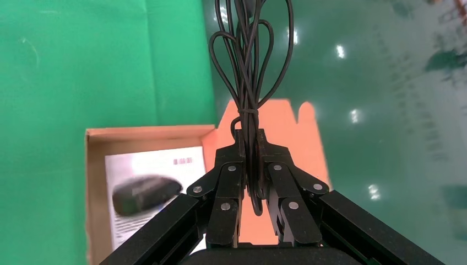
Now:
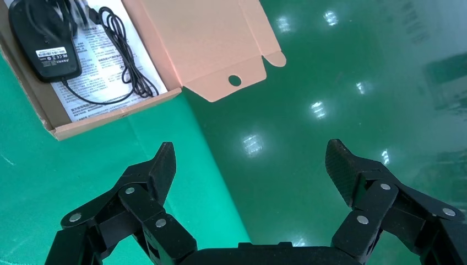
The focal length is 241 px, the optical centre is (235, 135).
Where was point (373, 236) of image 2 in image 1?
on the gripper
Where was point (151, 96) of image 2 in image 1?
out of view
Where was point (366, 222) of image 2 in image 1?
on the gripper
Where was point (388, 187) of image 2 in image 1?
on the gripper
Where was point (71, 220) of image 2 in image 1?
on the gripper
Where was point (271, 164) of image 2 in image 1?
out of view
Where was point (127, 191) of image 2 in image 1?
on the gripper
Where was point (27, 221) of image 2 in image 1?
out of view
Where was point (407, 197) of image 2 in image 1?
on the gripper
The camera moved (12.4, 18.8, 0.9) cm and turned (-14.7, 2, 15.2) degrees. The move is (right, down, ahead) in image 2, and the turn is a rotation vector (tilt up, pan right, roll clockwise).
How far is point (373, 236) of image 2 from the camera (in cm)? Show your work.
Same point in image 1: it moves with the camera, so can't triangulate
Depth by eye ≈ 7.5 cm
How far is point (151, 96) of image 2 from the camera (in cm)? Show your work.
Same point in image 1: out of view, so can't triangulate
Depth by eye ≈ 39.9 cm
